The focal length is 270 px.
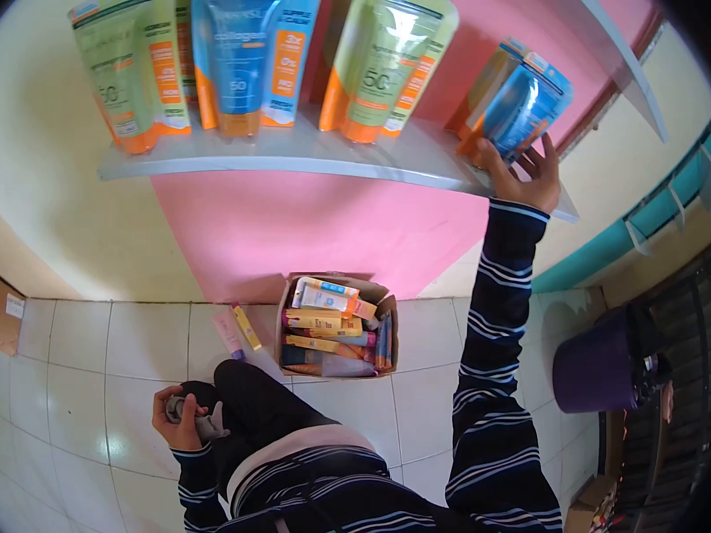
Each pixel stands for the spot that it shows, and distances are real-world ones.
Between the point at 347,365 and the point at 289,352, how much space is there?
17.0 centimetres

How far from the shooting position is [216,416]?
1.085 feet

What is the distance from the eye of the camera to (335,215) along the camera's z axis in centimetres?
46.1

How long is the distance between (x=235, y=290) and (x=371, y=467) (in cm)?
56.2

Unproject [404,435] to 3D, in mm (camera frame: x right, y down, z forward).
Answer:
(159, 510, 707)

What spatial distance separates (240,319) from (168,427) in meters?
0.48

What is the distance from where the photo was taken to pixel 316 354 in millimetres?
674

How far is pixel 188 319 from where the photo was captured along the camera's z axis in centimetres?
68.9

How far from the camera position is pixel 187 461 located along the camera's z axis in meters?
0.23

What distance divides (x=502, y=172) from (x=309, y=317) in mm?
530

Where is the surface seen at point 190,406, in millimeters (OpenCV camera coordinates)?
(-212, 183, 272)

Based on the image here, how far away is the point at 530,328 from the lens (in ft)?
3.51

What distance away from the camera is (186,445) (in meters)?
0.24

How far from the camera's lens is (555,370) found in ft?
3.13

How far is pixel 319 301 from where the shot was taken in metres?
0.64

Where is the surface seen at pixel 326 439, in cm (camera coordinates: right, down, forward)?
(-4.5, 30.6, 41.3)
